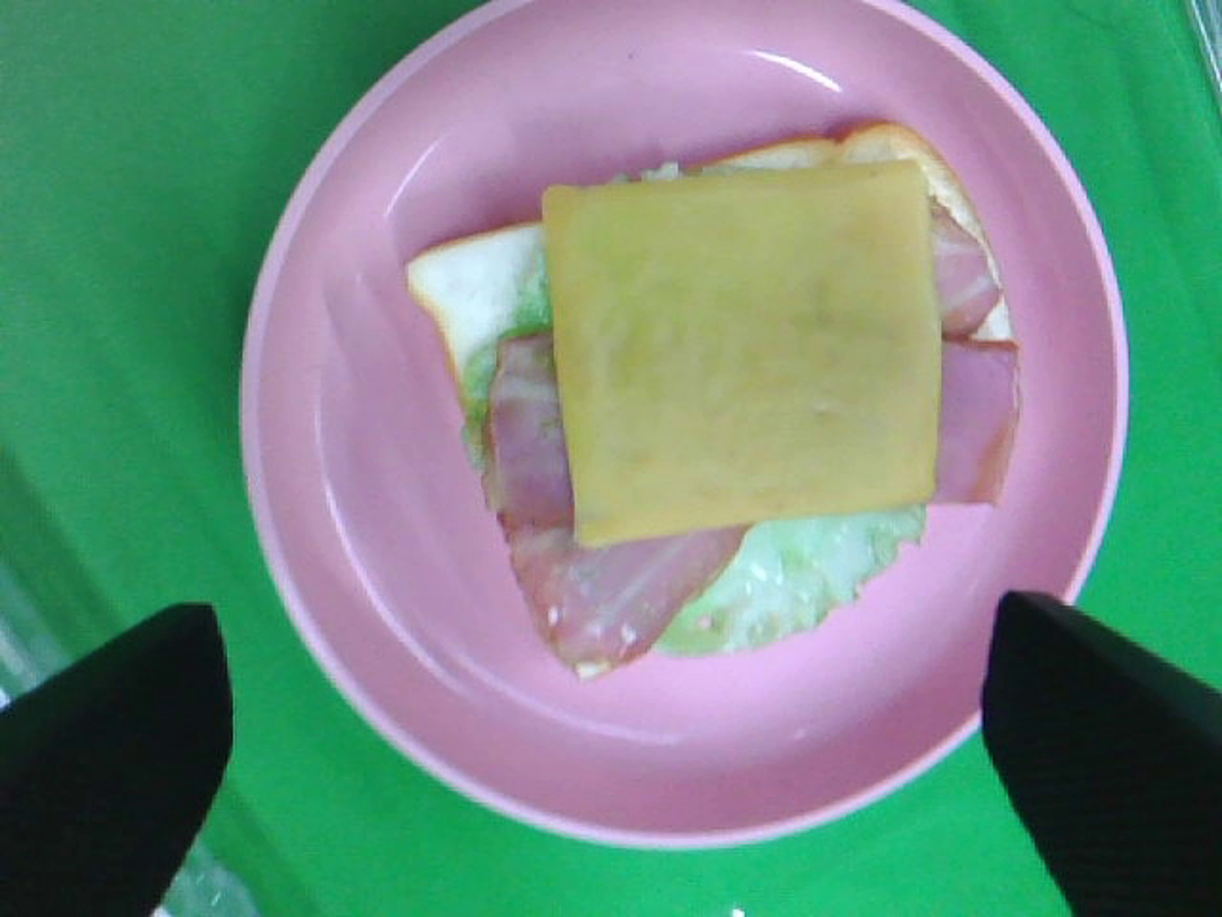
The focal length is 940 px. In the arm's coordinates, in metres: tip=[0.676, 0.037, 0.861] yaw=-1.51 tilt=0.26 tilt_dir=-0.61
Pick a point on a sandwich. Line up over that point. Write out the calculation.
Sandwich: pixel (732, 363)
Going straight down, the gripper lands at: (530, 487)
Offset right in the picture: about 0.046 m
Offset up in the picture: about 0.029 m
Picture right, in the arm's axes = (cos(yaw), sin(yaw)) = (cos(-1.51), sin(-1.51)) = (0.061, -0.998)
Picture up, in the arm's axes = (-sin(yaw), cos(yaw)) = (0.998, 0.061)
Move = offset right * picture right + offset up * picture up = 0.046 * (0.061, -0.998) + 0.029 * (0.998, 0.061) = (0.032, -0.044) m
New position = tip + move = (0.676, 0.037) + (0.032, -0.044) = (0.708, -0.007) m
Length of the move = sqrt(0.032^2 + (-0.044)^2) = 0.054 m
Lined up already (within 0.02 m)? 0.054 >= 0.02, so no
